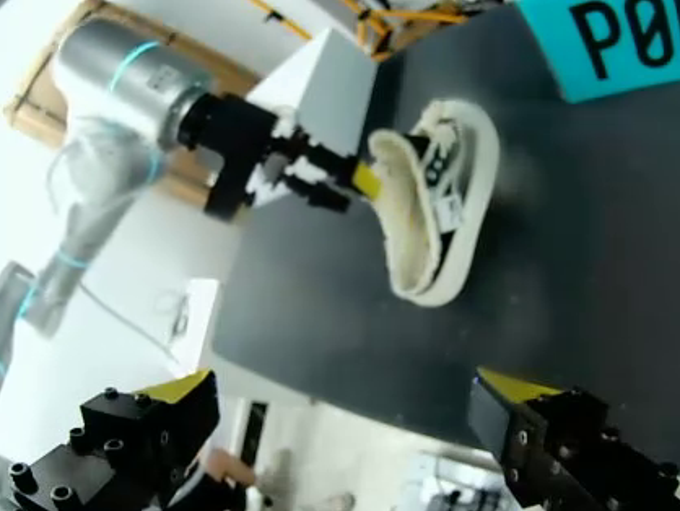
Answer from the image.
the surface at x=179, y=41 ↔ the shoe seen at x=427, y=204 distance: 1777 millimetres
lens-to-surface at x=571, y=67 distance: 263 millimetres
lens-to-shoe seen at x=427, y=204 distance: 325 millimetres
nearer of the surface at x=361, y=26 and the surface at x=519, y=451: The surface at x=519, y=451
